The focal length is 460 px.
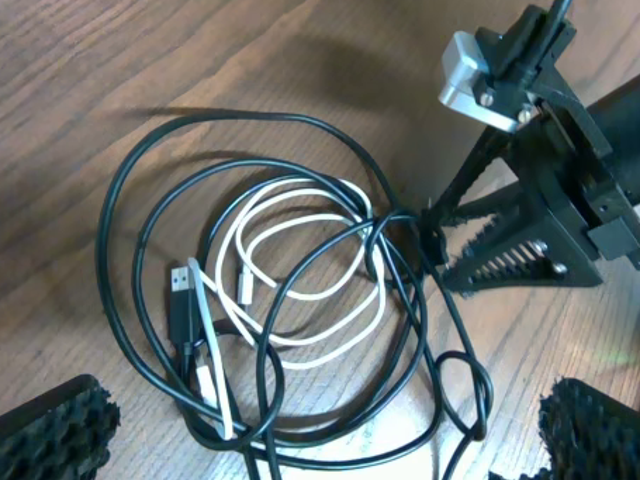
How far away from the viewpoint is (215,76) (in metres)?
0.285

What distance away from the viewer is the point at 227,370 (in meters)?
0.246

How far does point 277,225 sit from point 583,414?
20.7 centimetres

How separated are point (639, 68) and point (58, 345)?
0.554m

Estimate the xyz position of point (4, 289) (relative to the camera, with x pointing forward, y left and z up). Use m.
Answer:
(0.220, 0.150, -0.024)

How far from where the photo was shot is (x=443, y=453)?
0.277m

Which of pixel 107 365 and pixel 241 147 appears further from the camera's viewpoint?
pixel 241 147

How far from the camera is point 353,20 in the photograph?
13.14 inches

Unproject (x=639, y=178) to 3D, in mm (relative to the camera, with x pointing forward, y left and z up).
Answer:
(207, -148, 29)

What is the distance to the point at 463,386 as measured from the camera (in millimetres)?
293

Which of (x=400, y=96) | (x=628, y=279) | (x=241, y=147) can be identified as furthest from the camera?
(x=628, y=279)

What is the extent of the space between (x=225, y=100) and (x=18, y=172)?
0.390 ft

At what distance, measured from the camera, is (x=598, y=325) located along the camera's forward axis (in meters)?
0.347

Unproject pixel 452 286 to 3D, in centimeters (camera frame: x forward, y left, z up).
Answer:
(26.0, -7.6, -2.7)

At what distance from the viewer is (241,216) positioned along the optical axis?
264 mm

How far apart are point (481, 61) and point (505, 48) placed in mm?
12

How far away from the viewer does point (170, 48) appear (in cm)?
27.9

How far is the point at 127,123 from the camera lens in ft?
0.850

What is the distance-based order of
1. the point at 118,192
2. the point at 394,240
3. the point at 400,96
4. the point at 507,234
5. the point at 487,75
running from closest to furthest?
the point at 487,75 → the point at 507,234 → the point at 118,192 → the point at 394,240 → the point at 400,96

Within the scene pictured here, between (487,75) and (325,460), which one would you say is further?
(325,460)

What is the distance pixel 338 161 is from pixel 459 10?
189 mm

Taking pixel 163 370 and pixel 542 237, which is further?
pixel 163 370

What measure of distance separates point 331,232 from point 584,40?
1.121 feet
